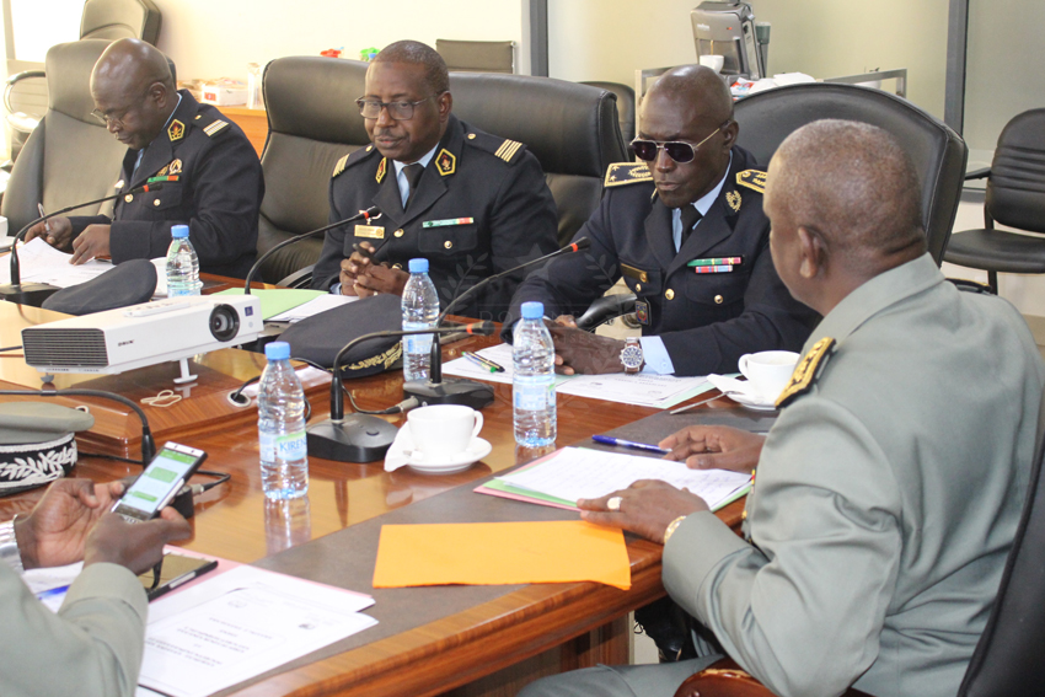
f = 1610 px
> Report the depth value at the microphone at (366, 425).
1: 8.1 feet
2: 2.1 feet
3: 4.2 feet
1
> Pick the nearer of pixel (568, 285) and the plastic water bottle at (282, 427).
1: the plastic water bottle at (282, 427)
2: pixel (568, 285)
1
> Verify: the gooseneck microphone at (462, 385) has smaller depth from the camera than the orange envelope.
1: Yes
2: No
2
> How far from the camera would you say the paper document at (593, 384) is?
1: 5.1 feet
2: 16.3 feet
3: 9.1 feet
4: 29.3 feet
3
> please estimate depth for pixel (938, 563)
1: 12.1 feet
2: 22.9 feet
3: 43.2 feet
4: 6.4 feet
4
